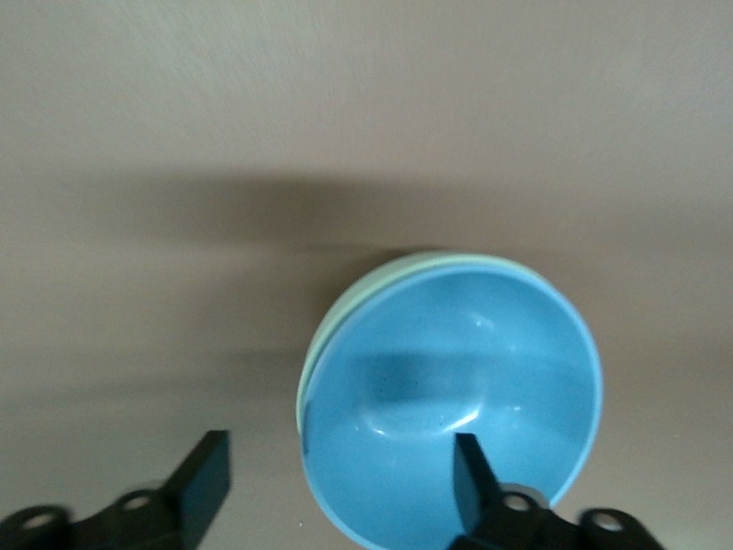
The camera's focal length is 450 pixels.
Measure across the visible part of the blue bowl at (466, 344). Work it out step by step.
Actual span ≈ 15.1 cm
Opposite edges: (302, 458), (592, 342)
Span in pixels = √((592 - 302)² + (458 - 342)²) = 312 px
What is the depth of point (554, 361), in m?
0.23
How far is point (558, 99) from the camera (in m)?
0.22
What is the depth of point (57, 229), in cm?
19.2
